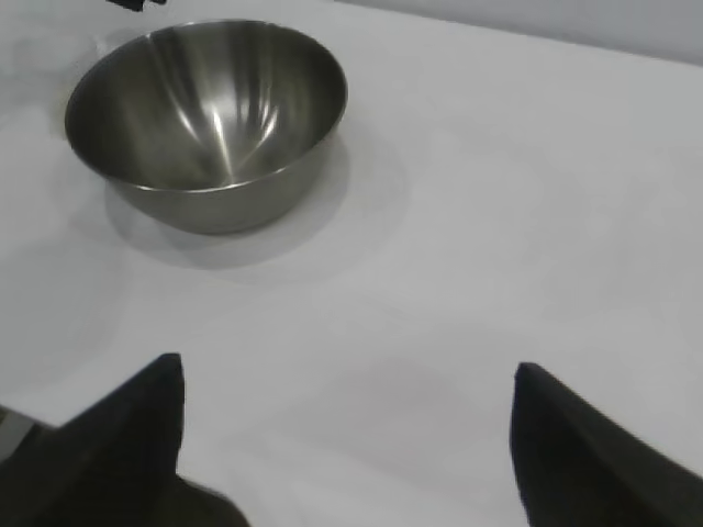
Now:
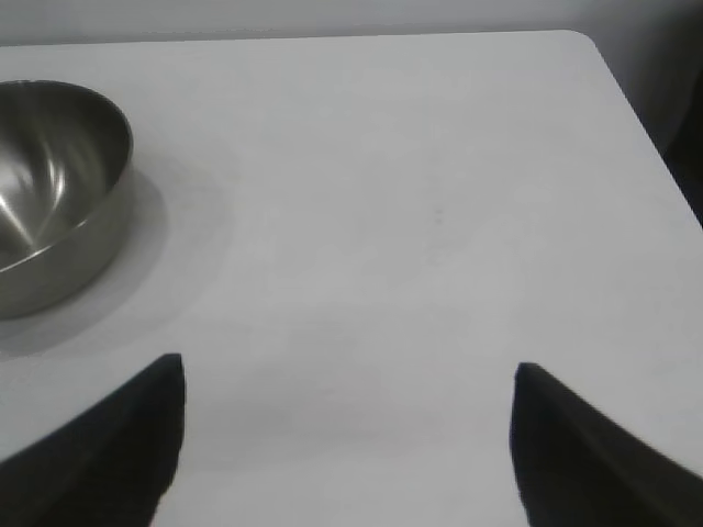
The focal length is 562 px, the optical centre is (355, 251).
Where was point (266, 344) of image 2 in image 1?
[409, 332]
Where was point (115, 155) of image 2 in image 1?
[326, 113]
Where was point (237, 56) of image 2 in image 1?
[457, 44]
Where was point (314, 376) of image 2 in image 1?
[448, 380]
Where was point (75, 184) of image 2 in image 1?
[281, 130]
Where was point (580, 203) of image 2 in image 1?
out of view
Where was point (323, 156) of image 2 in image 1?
[516, 165]
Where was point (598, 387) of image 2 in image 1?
out of view
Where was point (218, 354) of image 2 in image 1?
[363, 325]
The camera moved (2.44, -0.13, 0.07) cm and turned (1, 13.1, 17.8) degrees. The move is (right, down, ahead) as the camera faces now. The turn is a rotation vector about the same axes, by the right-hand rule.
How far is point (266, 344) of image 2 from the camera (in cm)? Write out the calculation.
Match in image 1: (409, 332)
Lens distortion: small
Without the rotation = (409, 332) rotated by (-1, -13.1, -17.8) degrees = (306, 341)
Parallax in x = 306 - 266 = 40 px
Pixels from centre = 306 - 355 = -49 px
Depth = (focal length * move right - pixels from centre * move ahead) / parallax = (562 * 2.44 - (-49) * 0.07) / 40 = (1371.28 - (-3.43)) / 40 = 1374.71 / 40 = 34.4 cm
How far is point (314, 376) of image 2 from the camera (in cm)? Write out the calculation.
Match in image 1: (448, 380)
Lens distortion: small
Without the rotation = (448, 380) rotated by (-1, -13.1, -17.8) degrees = (357, 373)
Parallax in x = 357 - 314 = 43 px
Pixels from centre = 357 - 355 = 2 px
Depth = (focal length * move right - pixels from centre * move ahead) / parallax = (562 * 2.44 - 2 * 0.07) / 43 = (1371.28 - 0.14) / 43 = 1371.14 / 43 = 31.9 cm
